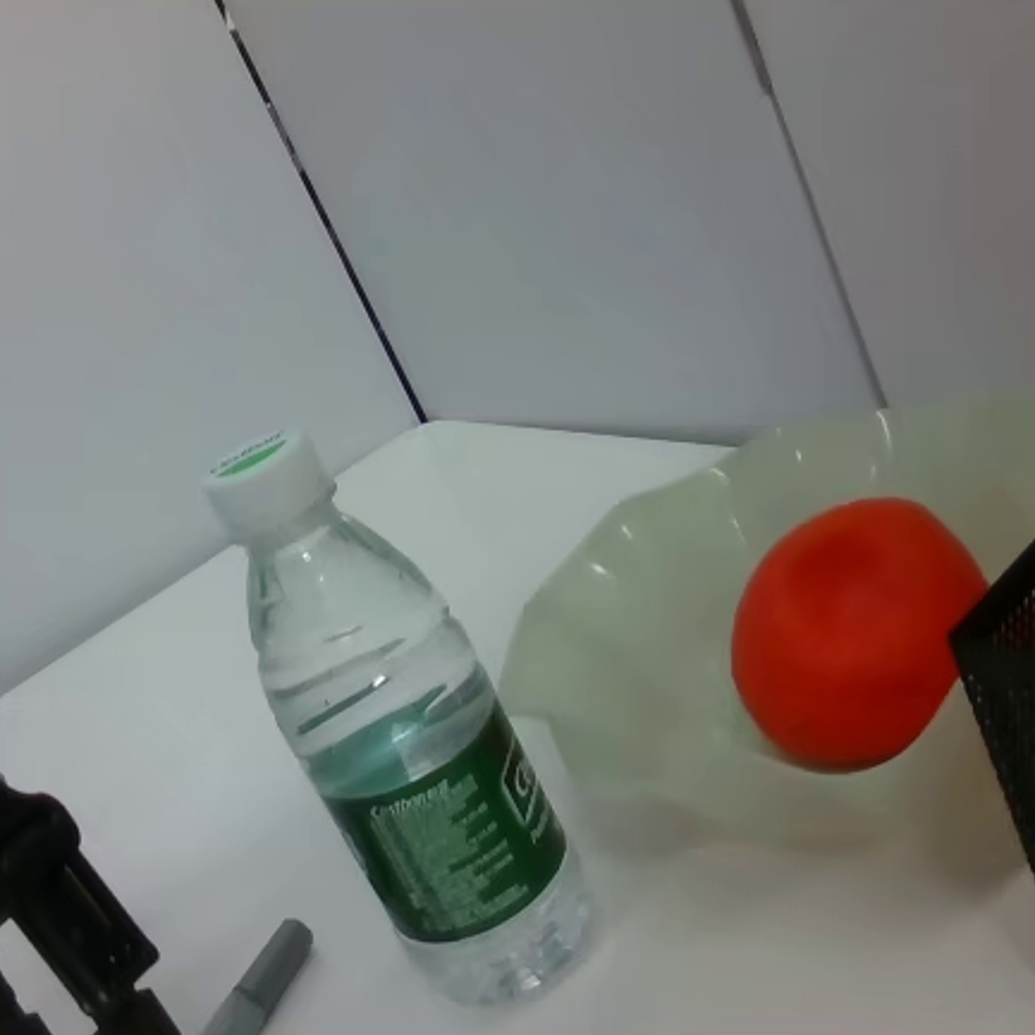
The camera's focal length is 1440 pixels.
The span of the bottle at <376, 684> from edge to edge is 58 millimetres.
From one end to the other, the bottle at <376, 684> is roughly 181 millimetres.
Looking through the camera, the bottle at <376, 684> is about 395 millimetres away.
